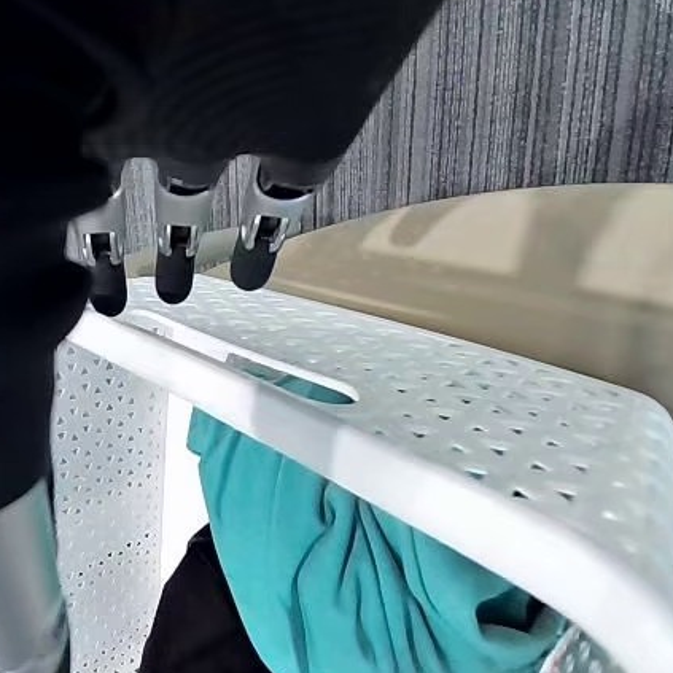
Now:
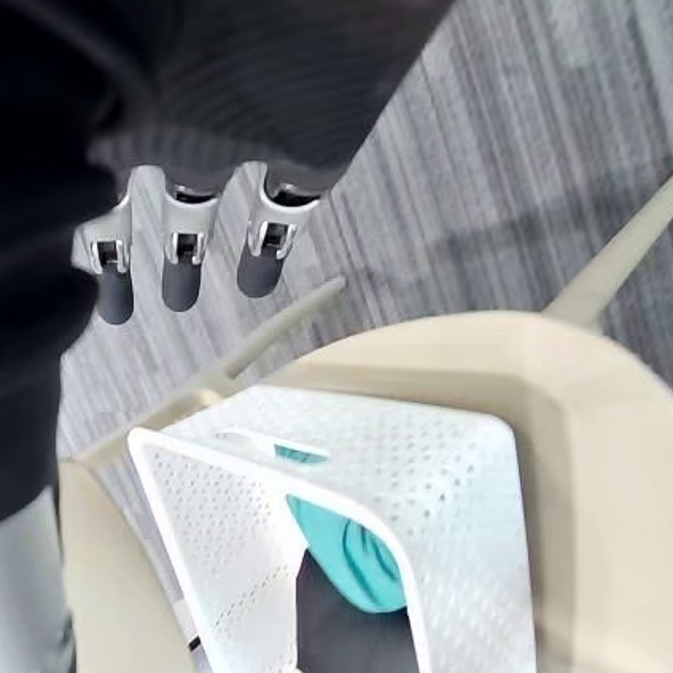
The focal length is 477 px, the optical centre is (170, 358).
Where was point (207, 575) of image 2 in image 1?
hidden
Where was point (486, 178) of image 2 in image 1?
[519, 144]
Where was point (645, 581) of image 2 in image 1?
out of view
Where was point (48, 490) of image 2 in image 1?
on the gripper
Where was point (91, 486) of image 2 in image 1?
out of view
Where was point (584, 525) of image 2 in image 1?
out of view
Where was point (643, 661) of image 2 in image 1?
out of view
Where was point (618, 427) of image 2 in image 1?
out of view
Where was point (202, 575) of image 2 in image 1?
hidden
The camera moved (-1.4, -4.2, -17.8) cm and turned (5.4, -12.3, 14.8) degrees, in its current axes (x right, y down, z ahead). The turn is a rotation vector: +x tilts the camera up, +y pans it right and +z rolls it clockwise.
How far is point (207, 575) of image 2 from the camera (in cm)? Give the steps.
In image 1: hidden, so can't triangulate
Depth ≈ 49.0 cm
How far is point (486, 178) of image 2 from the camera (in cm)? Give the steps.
In image 1: (519, 144)
Lens distortion: small
Without the rotation = (519, 144) rotated by (-5.4, 12.3, -14.8) degrees = (605, 55)
Shift in y = 55 - 178 = -123 px
Pixels from centre = 55 - 358 = -303 px
Depth = (focal length * move down - pixels from centre * move ahead) / shift = (477 * (-4.2) - (-303) * (-17.8)) / (-123) = (-2003.4 - 5393.4) / (-123) = -7396.8 / (-123) = 60.1 cm
